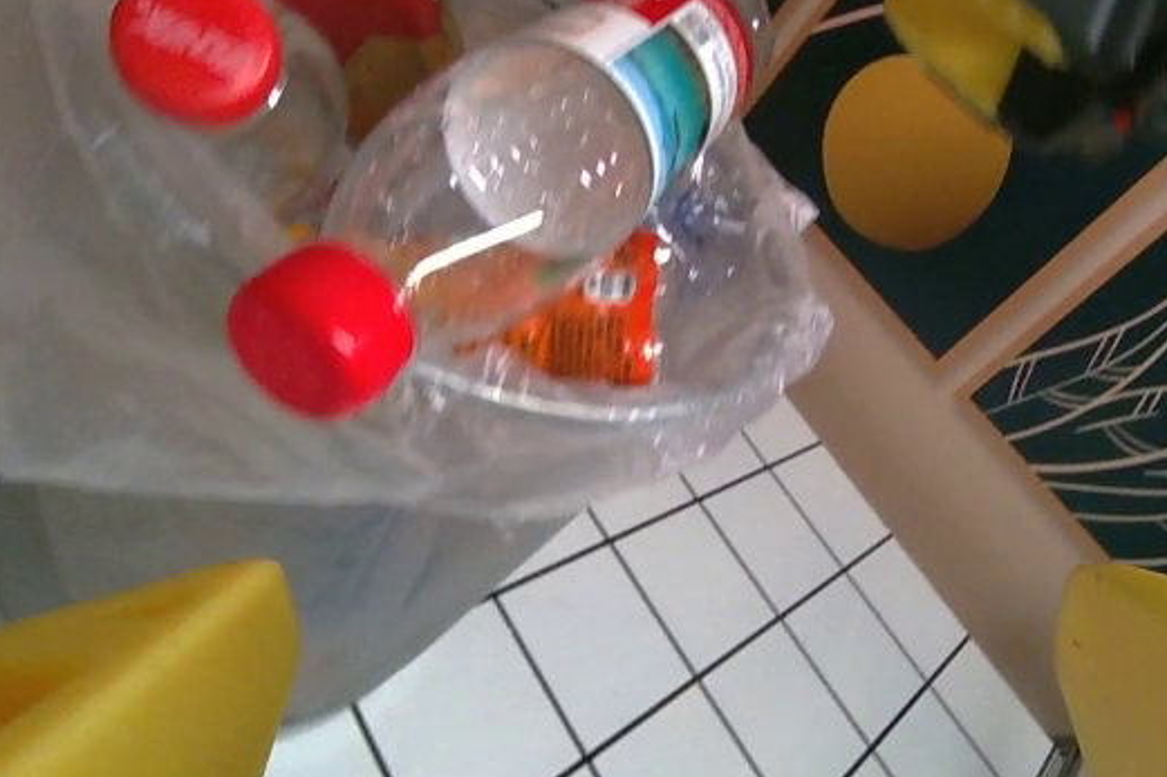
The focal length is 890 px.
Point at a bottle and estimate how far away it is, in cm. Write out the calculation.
Pixel: (525, 160)
Edge pixels: (425, 88), (584, 276)
Size in the image = √((584 − 425)² + (276 − 88)²) = 246 px
Real size ≈ 6.1 cm
Depth = focal length × real size / size in the image = 890 × 6.1 / 246 = 22.1 cm
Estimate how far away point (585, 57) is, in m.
0.229
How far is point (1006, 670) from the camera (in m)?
0.788
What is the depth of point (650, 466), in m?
0.249
